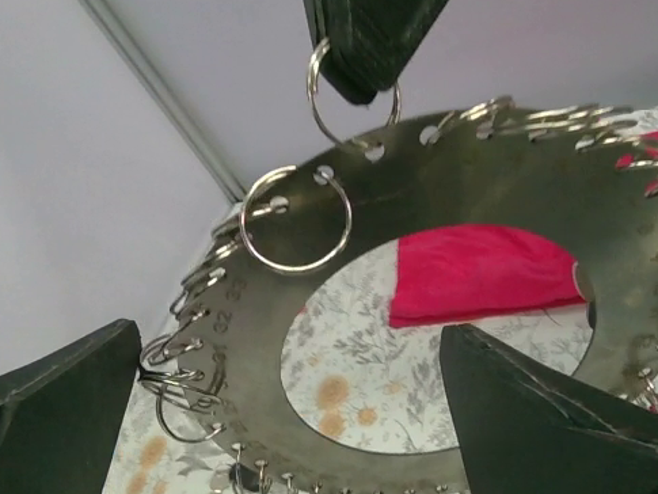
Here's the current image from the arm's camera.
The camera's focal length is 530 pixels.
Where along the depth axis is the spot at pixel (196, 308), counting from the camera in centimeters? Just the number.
12.1
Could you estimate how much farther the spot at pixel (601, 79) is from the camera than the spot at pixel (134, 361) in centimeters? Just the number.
53.9
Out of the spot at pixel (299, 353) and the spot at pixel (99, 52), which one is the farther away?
spot at pixel (99, 52)
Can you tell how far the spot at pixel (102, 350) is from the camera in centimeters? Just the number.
11.5
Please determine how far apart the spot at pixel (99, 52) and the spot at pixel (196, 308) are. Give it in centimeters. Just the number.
80.0
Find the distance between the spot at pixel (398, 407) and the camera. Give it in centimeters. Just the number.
49.3
